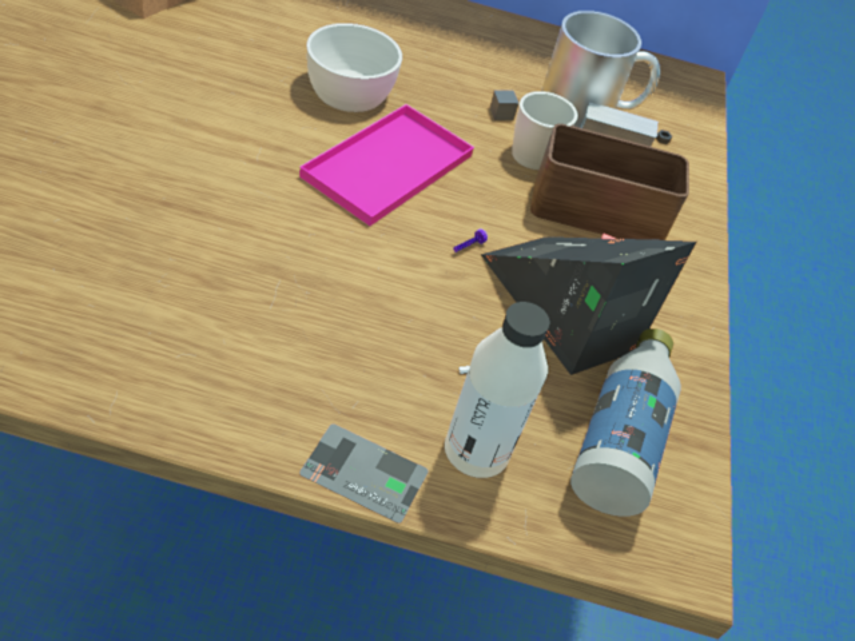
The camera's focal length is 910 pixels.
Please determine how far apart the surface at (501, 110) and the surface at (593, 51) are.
12 cm.

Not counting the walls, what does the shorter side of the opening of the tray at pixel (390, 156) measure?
9 cm.

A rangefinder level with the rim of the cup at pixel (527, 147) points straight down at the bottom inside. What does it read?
6 cm.

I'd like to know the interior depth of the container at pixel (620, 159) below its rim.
7 cm.

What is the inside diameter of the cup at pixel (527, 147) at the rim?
6 cm.

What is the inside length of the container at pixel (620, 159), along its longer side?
14 cm.

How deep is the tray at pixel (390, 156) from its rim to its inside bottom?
1 cm.

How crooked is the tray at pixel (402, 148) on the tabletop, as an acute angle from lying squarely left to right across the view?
51 degrees.

